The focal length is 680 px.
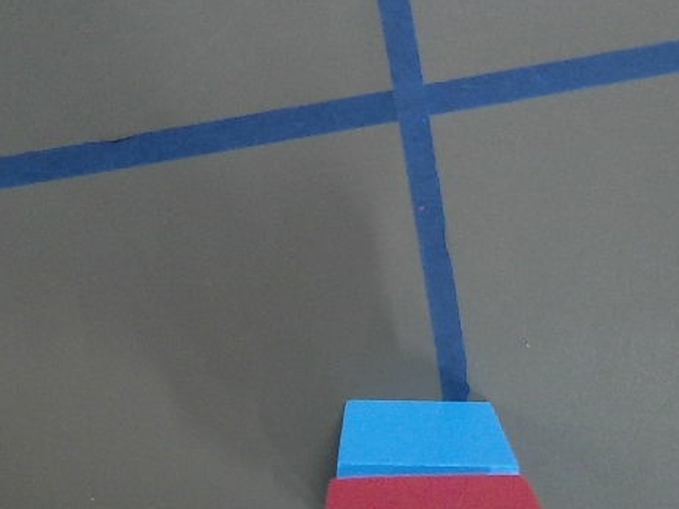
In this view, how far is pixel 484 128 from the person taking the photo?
218mm

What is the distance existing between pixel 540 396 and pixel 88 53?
0.186m

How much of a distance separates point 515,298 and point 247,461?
0.353ft

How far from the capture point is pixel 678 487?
23.2cm

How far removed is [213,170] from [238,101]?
0.92 inches

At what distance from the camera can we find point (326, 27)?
215 millimetres

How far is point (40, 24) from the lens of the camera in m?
0.220

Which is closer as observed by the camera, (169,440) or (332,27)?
(332,27)

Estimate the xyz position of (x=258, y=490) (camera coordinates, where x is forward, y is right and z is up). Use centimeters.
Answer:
(23.9, -2.8, -8.2)

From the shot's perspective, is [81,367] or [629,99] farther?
[81,367]

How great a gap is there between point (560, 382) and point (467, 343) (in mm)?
35

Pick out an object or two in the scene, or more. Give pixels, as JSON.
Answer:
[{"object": "blue block", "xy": [428, 437]}]

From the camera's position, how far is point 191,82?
0.220 meters

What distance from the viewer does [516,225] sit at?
0.727 feet

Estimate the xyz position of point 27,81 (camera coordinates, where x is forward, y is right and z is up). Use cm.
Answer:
(22.2, -9.8, 5.5)

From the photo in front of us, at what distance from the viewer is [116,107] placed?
222 millimetres

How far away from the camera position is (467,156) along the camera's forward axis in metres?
0.219
